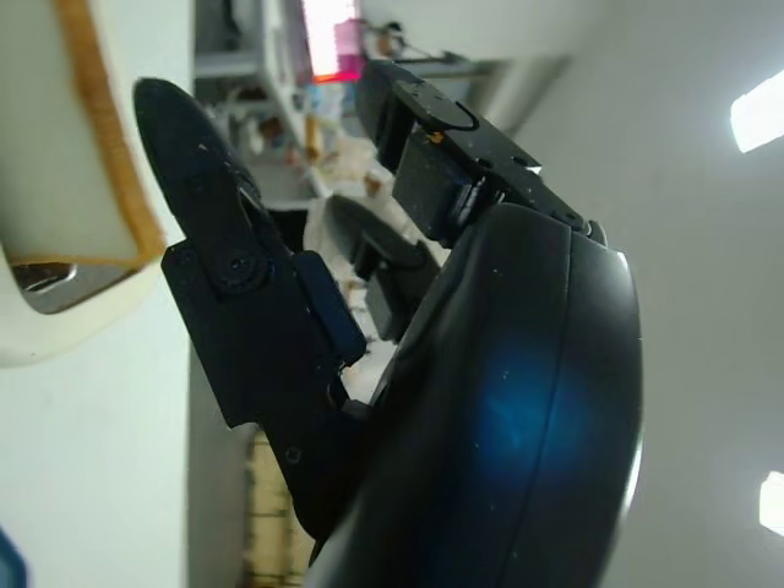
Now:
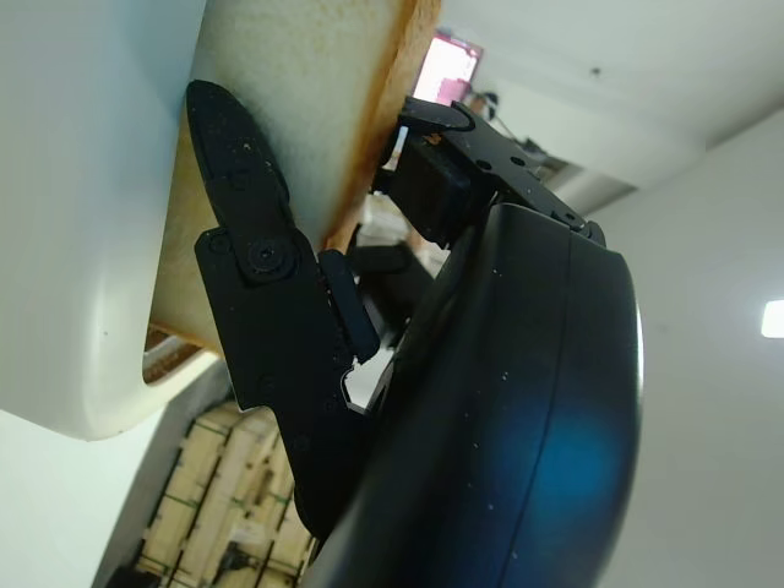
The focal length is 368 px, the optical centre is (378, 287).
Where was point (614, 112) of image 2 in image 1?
out of view
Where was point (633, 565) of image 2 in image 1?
[689, 408]
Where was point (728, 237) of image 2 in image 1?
[670, 70]
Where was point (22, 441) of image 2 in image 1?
[42, 470]
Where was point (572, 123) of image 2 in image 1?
[483, 19]
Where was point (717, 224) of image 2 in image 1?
[656, 62]
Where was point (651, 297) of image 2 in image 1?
[619, 158]
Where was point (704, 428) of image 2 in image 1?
[710, 259]
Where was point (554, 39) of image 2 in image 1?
out of view
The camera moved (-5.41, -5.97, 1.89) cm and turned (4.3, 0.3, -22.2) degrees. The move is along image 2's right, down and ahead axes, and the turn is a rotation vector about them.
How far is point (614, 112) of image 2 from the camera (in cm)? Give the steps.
In image 1: out of view, so can't triangulate
Depth by eye ≈ 189.0 cm
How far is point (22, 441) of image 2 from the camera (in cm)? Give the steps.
In image 1: (42, 470)
Lens distortion: too large to triangulate
Depth by eye ≈ 27.0 cm
